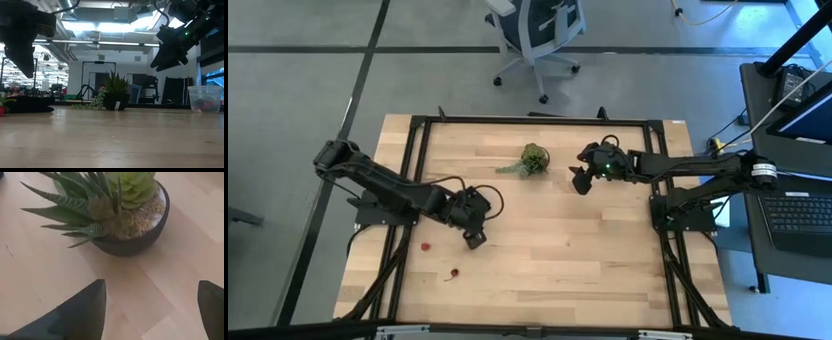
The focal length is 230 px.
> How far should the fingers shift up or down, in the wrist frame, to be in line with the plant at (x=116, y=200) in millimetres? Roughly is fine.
up: 34
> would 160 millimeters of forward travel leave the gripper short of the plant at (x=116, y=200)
No
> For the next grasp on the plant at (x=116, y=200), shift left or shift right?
left
